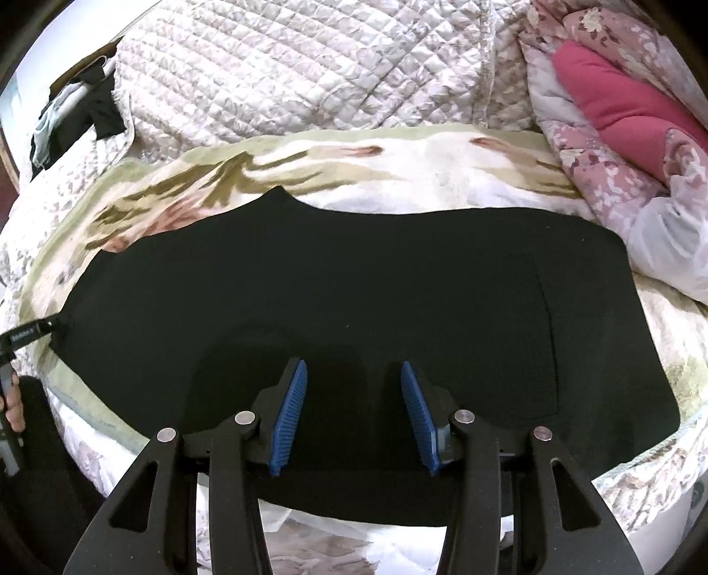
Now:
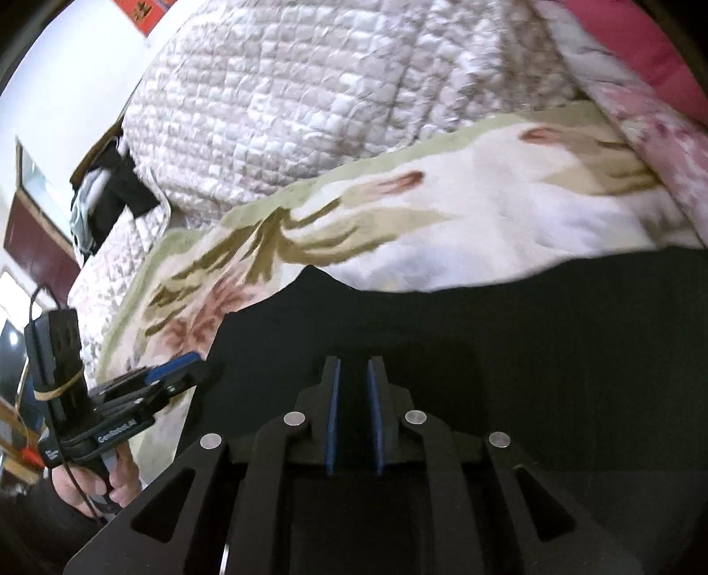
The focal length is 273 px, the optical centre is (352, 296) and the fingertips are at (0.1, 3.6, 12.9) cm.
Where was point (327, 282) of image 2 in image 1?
[292, 200]
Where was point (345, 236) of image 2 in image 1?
[307, 178]
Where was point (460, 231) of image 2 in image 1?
[407, 188]
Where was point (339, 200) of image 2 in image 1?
[305, 153]
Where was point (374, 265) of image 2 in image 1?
[331, 199]
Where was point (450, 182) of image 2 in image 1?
[404, 158]
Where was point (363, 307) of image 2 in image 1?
[323, 218]
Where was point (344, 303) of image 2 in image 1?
[304, 216]
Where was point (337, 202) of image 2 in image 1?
[303, 154]
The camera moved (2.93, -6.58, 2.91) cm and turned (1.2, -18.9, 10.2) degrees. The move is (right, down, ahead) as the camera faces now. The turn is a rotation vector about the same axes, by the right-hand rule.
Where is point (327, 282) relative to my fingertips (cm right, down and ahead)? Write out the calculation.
Same point in image 1: (292, 200)
Lens distortion: too large to triangulate
Depth ≈ 21.0 cm
Right of the camera = (x − centre x) × depth ÷ focal length = (327 − 352) × 21.0 ÷ 273 = -1.9 cm
Down from the camera = (y − centre y) × depth ÷ focal length = (282 − 296) × 21.0 ÷ 273 = -1.1 cm
From the fingertips = (right, down, depth) − fingertips = (-1.9, -1.1, 21.0) − (0.1, 3.6, 12.9) = (-2.0, -4.7, 8.1) cm
Between the fingers? no
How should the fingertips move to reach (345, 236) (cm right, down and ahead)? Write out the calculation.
Same point in image 1: (307, 178)
Lens distortion: too large to triangulate
Depth ≈ 26.3 cm
Right of the camera = (x − centre x) × depth ÷ focal length = (345 − 352) × 26.3 ÷ 273 = -0.7 cm
Down from the camera = (y − centre y) × depth ÷ focal length = (236 − 296) × 26.3 ÷ 273 = -5.8 cm
From the fingertips = (right, down, depth) − fingertips = (-0.7, -5.8, 26.3) − (0.1, 3.6, 12.9) = (-0.8, -9.4, 13.4) cm
Between the fingers? no
